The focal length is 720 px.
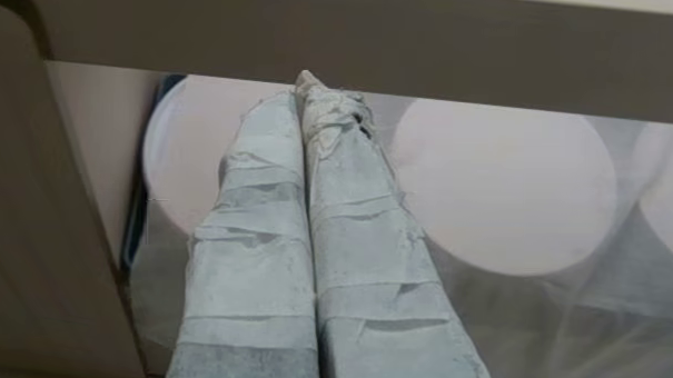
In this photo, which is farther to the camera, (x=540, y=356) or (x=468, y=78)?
(x=540, y=356)

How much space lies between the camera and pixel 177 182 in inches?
29.30

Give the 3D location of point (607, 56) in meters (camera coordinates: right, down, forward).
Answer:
(0.140, -0.070, 0.389)

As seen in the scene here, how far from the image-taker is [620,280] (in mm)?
796

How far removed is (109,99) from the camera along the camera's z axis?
0.614 meters

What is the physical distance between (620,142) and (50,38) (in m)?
0.658

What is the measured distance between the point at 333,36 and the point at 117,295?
476mm

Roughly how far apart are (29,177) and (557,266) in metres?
0.532

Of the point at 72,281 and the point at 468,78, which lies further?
the point at 72,281

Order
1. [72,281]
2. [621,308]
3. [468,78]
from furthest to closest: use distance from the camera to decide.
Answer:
[621,308], [72,281], [468,78]

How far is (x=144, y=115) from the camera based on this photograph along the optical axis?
2.557 feet

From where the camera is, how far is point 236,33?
14.95 inches

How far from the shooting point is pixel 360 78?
1.369ft

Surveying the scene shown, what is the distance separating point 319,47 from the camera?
38.7cm

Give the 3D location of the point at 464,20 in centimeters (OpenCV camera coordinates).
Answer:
(6.3, -8.4, 36.3)

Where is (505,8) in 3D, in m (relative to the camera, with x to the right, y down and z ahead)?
(0.080, -0.087, 0.351)

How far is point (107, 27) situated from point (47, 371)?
2.745 ft

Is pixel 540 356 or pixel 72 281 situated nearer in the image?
pixel 72 281

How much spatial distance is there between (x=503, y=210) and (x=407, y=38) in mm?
446

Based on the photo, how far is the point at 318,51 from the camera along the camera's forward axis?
15.43 inches

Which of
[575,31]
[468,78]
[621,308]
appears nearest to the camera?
[575,31]

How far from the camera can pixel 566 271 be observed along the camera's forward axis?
0.778m

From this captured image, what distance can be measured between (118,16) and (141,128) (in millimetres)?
413
